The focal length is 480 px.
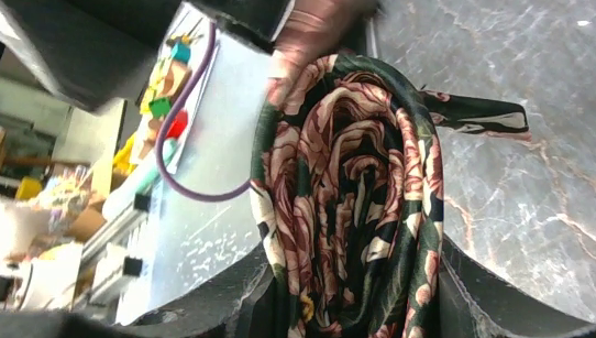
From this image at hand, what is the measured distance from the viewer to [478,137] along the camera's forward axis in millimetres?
312

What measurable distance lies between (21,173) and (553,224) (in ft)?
20.109

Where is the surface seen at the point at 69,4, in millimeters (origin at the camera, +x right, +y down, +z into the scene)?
(-89, -65, 202)

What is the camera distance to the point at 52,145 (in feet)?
18.754

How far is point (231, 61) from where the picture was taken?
0.718m

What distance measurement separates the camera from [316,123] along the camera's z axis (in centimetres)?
11.5

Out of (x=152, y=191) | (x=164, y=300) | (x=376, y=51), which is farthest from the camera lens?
(x=152, y=191)

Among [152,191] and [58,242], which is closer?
[152,191]

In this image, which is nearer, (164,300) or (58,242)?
(164,300)

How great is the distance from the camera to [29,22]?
0.543ft

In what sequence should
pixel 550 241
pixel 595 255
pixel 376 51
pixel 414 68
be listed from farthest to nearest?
pixel 376 51, pixel 414 68, pixel 550 241, pixel 595 255

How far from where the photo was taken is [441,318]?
0.288 feet

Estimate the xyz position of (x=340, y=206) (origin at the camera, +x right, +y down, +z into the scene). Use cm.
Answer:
(1.1, 0.9, 12.0)

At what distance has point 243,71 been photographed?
0.667 metres

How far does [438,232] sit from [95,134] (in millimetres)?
5371

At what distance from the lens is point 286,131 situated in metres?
0.109

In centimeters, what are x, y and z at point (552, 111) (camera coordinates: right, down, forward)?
(15.5, -3.5, 27.2)

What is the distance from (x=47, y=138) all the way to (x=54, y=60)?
6.148m

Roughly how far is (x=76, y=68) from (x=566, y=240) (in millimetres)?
242

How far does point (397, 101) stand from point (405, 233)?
0.104 ft

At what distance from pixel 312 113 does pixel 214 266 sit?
0.475 m

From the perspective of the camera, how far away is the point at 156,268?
705 mm

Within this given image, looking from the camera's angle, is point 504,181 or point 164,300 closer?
point 504,181
